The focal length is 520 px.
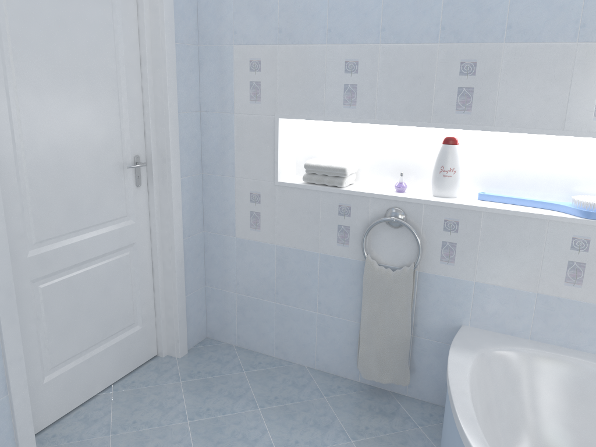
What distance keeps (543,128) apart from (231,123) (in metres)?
1.47

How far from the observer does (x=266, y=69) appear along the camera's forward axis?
2.51m

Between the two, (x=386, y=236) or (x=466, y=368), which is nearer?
(x=466, y=368)

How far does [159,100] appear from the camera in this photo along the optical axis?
251 cm

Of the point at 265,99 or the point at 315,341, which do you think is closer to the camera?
the point at 265,99

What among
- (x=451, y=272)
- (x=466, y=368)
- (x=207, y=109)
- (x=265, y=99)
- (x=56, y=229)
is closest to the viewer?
(x=466, y=368)

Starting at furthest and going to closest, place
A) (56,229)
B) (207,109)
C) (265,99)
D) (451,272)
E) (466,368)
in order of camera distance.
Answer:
(207,109)
(265,99)
(451,272)
(56,229)
(466,368)

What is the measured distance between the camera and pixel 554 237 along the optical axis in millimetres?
2095

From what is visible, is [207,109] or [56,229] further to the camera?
[207,109]

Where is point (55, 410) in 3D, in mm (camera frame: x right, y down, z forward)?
(-1086, 838, 2313)

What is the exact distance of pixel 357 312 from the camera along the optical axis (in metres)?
2.60

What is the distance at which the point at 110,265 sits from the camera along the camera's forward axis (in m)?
2.49

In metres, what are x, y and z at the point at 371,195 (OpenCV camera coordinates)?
(0.34, -0.13, 2.41)

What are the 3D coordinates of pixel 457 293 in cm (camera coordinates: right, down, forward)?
(72, 31, 234)

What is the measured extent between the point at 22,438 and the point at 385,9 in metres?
2.28

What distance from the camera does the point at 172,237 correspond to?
8.81 ft

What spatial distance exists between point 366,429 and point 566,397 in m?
0.84

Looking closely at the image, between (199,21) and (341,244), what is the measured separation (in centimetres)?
134

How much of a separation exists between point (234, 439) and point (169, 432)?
0.29 m

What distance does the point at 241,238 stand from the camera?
2820 millimetres

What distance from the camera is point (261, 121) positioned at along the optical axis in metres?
2.59

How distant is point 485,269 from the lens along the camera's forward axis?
2253 mm

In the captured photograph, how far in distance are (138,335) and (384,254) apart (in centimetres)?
136
